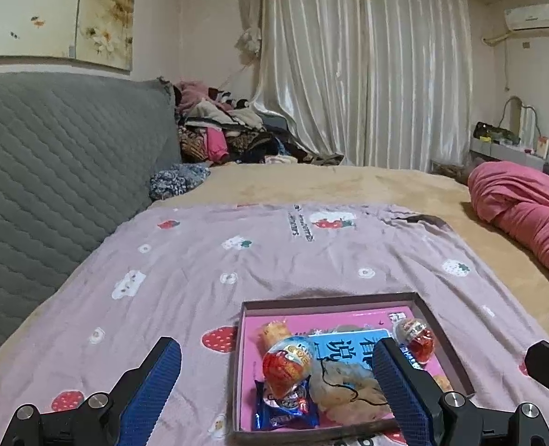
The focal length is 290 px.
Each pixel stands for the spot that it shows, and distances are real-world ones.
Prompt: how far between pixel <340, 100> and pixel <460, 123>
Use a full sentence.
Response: The distance of pixel <340, 100> from pixel <460, 123> is about 1408 mm.

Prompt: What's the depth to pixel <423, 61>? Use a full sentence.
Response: In camera coordinates, pixel <423, 61> has a depth of 2293 mm.

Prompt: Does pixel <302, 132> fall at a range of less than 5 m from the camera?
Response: yes

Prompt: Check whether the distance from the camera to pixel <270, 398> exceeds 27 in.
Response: no

